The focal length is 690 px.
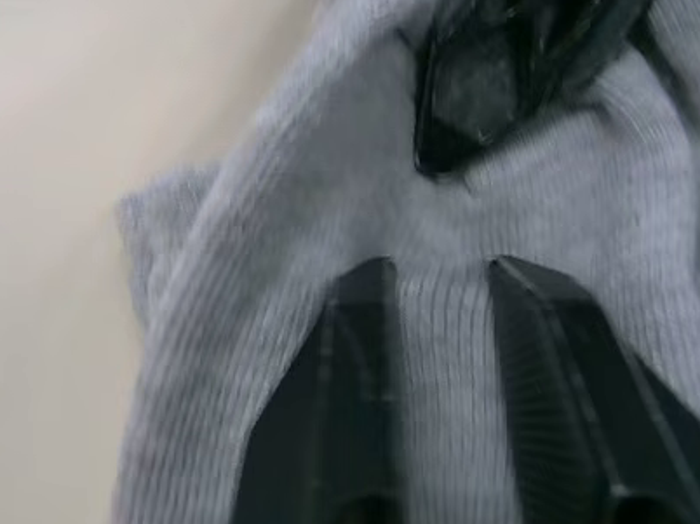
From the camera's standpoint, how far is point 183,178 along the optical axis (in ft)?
0.382

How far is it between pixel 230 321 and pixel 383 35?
0.048 m

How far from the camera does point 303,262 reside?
9.3cm

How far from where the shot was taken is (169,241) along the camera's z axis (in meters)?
0.113

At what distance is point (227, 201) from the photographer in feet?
0.289

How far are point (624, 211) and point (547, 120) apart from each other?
19 millimetres

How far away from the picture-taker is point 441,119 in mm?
104

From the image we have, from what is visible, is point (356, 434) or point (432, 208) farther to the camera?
point (432, 208)

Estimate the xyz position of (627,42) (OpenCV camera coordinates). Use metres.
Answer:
(0.044, -0.035, 0.104)

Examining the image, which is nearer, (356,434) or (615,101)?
(356,434)

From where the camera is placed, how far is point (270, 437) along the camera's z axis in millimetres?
67

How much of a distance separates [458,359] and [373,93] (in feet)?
0.133

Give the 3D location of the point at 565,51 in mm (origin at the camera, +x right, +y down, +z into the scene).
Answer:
(31, -31, 98)

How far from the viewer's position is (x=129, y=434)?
8.6cm

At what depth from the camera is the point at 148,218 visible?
0.117m

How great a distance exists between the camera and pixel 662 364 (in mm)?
87

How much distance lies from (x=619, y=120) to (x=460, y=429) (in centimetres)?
5.1

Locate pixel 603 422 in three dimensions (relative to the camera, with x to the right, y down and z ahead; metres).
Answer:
(0.023, 0.015, 0.063)
